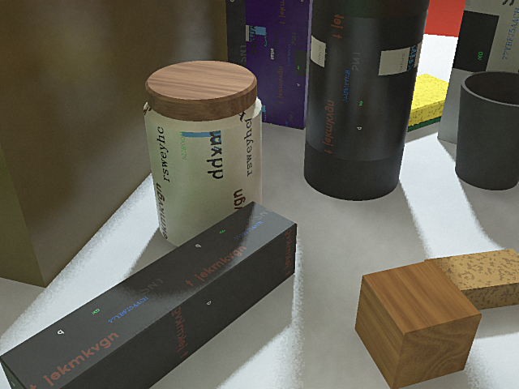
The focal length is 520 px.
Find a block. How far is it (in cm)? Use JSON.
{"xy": [415, 323], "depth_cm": 27.1}
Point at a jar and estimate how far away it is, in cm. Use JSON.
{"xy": [203, 144], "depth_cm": 33.3}
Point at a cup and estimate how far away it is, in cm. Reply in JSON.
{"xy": [488, 130], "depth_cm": 42.9}
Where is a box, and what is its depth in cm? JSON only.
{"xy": [485, 276], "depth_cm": 33.8}
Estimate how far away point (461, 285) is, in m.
0.332
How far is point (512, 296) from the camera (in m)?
0.339
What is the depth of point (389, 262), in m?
0.381
